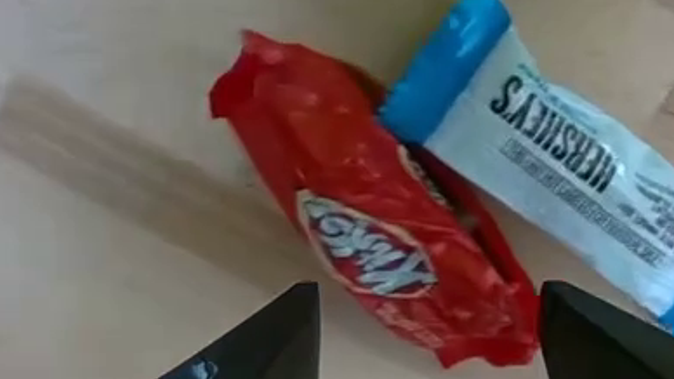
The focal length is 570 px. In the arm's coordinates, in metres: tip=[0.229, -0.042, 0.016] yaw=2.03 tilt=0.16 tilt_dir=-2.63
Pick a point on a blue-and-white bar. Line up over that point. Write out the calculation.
Blue-and-white bar: at (577, 152)
Where the gripper would land: (441, 296)
Offset right in the picture ≈ 0.029 m
Offset up in the picture ≈ 0.029 m
Picture right, in the arm's axes = (cos(yaw), sin(yaw)) = (cos(2.03), sin(2.03)) = (-0.443, 0.896)
Picture up, in the arm's axes = (-sin(yaw), cos(yaw)) = (-0.896, -0.443)
Move = offset right · picture right + offset up · picture up = 0.029 · (-0.443, 0.896) + 0.029 · (-0.896, -0.443) = (-0.039, 0.013) m
Goal = tip + move = (0.229, -0.042) + (-0.039, 0.013) = (0.190, -0.029) m
Distance to move = √((-0.039)² + 0.013²) = 0.041 m
Lined up already (within 0.02 m)? 0.041 ≥ 0.02, so no
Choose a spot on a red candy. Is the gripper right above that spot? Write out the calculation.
Red candy: at (386, 246)
Where the gripper would land: (441, 296)
Offset right in the picture ≈ -0.011 m
Offset up in the picture ≈ 0.011 m
Picture right, in the arm's axes = (cos(yaw), sin(yaw)) = (cos(2.03), sin(2.03)) = (-0.443, 0.896)
Picture up, in the arm's axes = (-sin(yaw), cos(yaw)) = (-0.896, -0.443)
Move = offset right · picture right + offset up · picture up = -0.011 · (-0.443, 0.896) + 0.011 · (-0.896, -0.443) = (-0.005, -0.015) m
Goal = tip + move = (0.229, -0.042) + (-0.005, -0.015) = (0.224, -0.057) m
Distance to move = √((-0.005)² + (-0.015)²) = 0.016 m
Lined up (within 0.02 m)? 0.016 < 0.02, so yes
